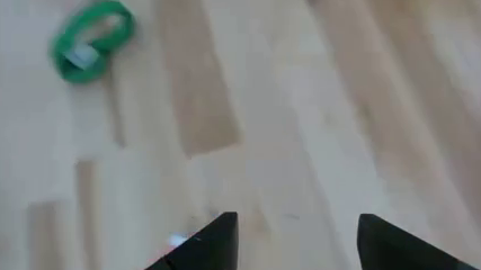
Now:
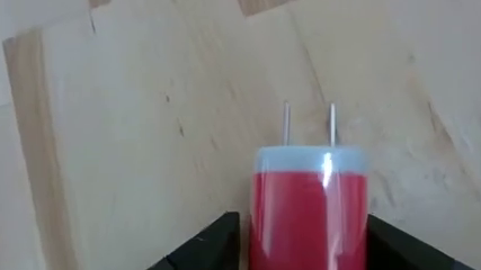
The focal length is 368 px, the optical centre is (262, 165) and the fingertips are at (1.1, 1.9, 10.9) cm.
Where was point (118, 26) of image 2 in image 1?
[129, 159]
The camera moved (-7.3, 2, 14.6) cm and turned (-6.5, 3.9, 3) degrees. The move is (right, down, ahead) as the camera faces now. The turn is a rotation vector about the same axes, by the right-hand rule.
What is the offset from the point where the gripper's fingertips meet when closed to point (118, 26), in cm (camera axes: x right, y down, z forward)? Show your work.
Same point in image 1: (129, 159)
Lens distortion: small
With the camera's turn undone = (129, 159) rotated by (6.5, -3.9, -3) degrees = (98, 124)
Disparity in y = 124 - 26 = 98 px
Pixels from centre = 124 - 165 = -41 px
Depth = (focal length * move down - pixels from centre * move ahead) / disparity = (368 * 2 - (-41) * 14.6) / 98 = (736 - (-598.6)) / 98 = 1334.6 / 98 = 13.6 cm
Right of the camera = (x - centre x) * depth / focal length = (118 - 262) * 13.6 / 368 = -5.3 cm
Down from the camera = (y - centre y) * depth / focal length = (26 - 165) * 13.6 / 368 = -5.1 cm
Offset = (right, down, depth) - fingertips = (-5.3, -5.1, 13.6) - (1.1, 1.9, 10.9) = (-6.4, -7.0, 2.7) cm
Between the fingers? no
